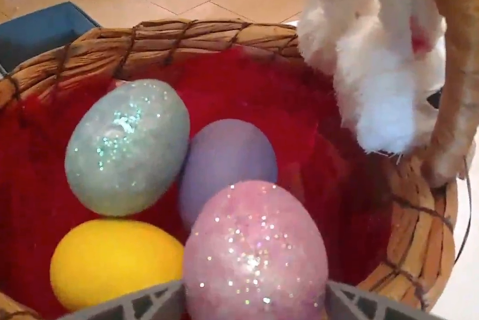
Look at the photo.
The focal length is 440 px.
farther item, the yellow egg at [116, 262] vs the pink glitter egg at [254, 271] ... The yellow egg.
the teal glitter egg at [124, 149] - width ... 5.2 centimeters.
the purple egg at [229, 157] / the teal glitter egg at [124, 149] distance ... 3.9 centimeters.
